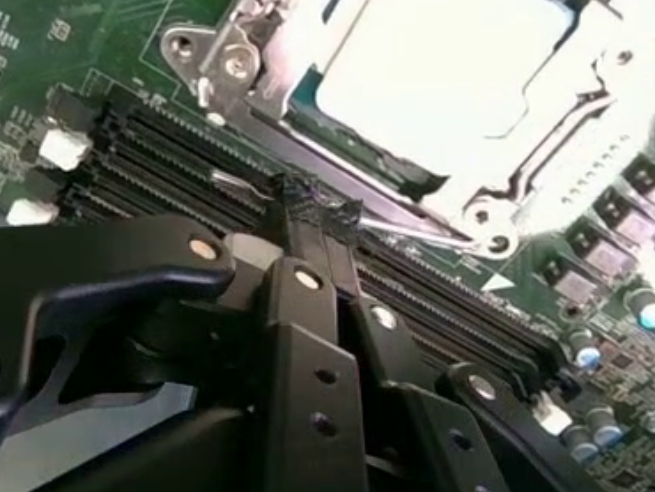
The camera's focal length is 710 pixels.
Input: distance from camera to the cpu at <446, 39>? Report lengths in m. Format: JSON
Output: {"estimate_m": 0.153}
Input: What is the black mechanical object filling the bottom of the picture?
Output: a robot gripper
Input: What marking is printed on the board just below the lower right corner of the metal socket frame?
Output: There is a solid white triangle printed there.
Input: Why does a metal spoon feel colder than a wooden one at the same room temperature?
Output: Metal conducts heat away from your hand faster than wood does.
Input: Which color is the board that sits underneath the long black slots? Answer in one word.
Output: Green
